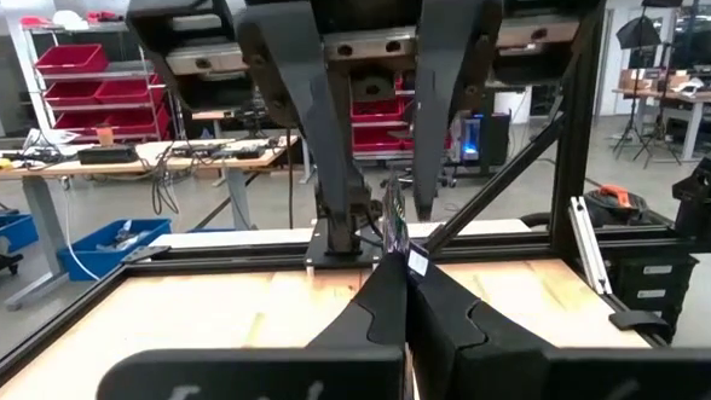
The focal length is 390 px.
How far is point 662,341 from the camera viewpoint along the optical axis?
431 millimetres

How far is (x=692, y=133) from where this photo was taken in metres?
3.67

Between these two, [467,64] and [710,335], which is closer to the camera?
[467,64]

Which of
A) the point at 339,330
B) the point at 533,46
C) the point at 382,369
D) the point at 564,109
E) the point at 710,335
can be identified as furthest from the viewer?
the point at 710,335

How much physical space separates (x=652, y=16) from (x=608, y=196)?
3.85 meters

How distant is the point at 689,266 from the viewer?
0.61m

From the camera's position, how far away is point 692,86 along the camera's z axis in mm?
3781

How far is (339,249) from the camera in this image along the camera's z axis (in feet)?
2.11

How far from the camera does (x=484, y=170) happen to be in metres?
3.78

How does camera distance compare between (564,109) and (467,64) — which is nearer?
(467,64)

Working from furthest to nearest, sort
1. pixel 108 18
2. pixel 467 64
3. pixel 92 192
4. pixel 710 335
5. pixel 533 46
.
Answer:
1. pixel 108 18
2. pixel 92 192
3. pixel 710 335
4. pixel 533 46
5. pixel 467 64

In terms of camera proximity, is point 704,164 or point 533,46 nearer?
point 533,46

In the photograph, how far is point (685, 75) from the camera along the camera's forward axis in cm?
402.3

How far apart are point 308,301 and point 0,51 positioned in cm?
564.1

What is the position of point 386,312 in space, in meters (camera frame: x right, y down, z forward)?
(0.006, 0.020, 0.070)

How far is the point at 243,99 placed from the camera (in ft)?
0.62

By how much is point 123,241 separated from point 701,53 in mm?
5805

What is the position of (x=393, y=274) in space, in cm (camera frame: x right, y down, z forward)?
(0.9, 1.7, 8.8)

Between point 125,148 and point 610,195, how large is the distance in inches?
92.01

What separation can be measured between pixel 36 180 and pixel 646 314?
2.95 meters

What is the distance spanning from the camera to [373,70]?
180 millimetres

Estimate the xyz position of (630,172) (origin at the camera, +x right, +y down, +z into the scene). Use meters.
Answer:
(2.588, -0.261, 3.563)

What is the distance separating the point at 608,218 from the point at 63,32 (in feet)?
17.35
